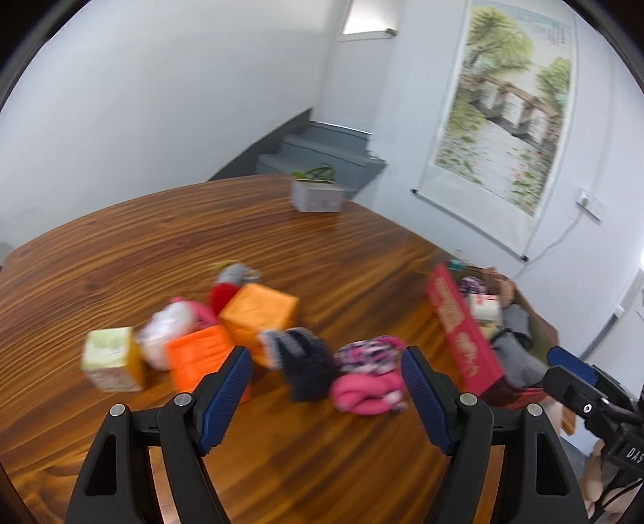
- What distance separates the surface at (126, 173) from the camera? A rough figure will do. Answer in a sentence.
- Looking through the camera, the surface at (126, 173) is about 113 cm away.
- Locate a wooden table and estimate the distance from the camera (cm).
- (161, 250), 34 cm
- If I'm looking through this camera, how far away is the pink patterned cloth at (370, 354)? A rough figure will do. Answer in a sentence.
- From the lens, the pink patterned cloth at (370, 354) is about 20 cm away.
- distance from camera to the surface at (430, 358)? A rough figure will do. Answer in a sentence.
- Measured from the camera, the surface at (430, 358) is 28 cm away.
